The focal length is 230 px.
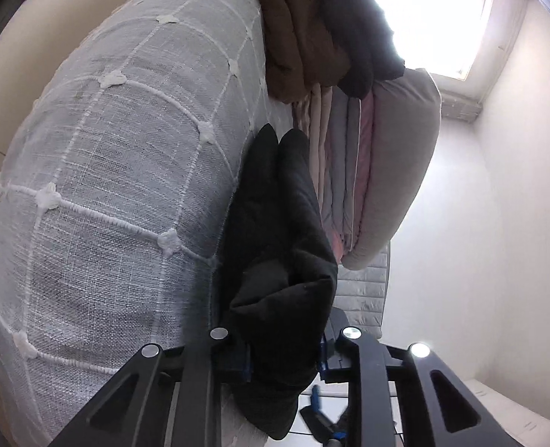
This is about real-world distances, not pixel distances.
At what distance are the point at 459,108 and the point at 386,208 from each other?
2524mm

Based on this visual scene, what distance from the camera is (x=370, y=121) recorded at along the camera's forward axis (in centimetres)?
52.3

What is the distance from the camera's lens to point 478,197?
5.876 feet

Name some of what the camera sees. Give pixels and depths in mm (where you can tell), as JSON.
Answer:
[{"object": "large black garment", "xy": [280, 249]}, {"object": "pillow", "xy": [377, 174], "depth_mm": 620}, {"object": "bed cover", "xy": [116, 174]}]

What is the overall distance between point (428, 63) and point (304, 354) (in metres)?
2.603

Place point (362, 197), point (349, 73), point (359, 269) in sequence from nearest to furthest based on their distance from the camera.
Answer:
point (349, 73), point (362, 197), point (359, 269)

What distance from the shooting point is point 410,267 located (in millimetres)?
1896

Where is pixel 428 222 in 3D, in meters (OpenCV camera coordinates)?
(1.524, -0.024, 1.937)

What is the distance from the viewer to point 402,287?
73.72 inches

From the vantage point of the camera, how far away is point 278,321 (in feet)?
0.277

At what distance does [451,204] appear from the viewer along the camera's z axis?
189.1 cm

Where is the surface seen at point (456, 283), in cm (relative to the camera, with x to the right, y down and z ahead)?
(180.0, 58.3, 170.1)

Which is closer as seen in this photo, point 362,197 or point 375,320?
point 362,197

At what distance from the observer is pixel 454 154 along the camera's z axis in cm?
196.7

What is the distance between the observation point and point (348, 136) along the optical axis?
22.56 inches

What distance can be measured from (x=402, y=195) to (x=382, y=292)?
1.552 m

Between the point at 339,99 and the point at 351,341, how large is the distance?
576 mm

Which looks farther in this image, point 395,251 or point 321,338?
point 395,251
